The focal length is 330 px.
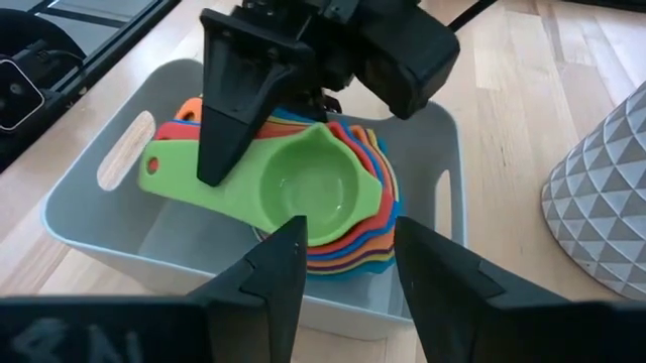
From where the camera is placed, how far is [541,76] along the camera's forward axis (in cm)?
36.3

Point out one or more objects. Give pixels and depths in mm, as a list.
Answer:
- basket [92,227]: 181 mm

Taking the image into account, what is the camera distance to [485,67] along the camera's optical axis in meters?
0.369

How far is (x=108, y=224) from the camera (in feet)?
0.631

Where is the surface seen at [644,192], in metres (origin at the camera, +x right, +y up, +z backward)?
(0.175, -0.006, -0.177)

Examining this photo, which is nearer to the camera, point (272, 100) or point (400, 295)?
point (272, 100)

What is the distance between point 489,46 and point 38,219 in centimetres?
47.3

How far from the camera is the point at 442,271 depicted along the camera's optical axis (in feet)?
0.238

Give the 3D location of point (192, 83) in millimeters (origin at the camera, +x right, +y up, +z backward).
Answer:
(-98, 73, -246)

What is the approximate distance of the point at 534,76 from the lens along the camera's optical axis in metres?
0.362

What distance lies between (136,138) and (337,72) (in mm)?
198

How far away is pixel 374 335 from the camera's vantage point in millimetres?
175

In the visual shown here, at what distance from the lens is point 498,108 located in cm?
32.7

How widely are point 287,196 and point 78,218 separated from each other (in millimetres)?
115

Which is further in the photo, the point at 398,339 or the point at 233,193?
the point at 398,339

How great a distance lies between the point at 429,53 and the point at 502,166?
0.172 m

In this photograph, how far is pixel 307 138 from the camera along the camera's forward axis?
151 mm

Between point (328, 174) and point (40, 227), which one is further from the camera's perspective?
point (40, 227)
